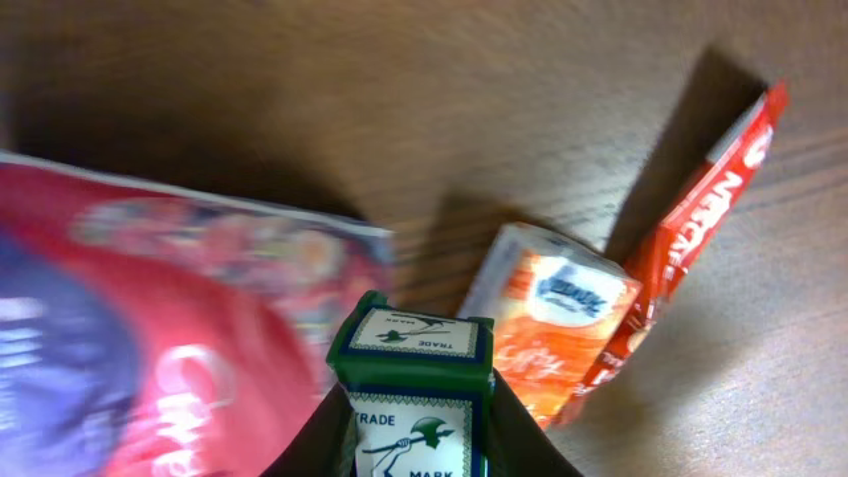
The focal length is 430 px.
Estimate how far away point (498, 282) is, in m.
0.154
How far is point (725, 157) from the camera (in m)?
0.161
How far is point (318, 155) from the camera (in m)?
0.148
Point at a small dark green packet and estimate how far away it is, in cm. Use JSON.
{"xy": [407, 358], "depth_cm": 7.3}
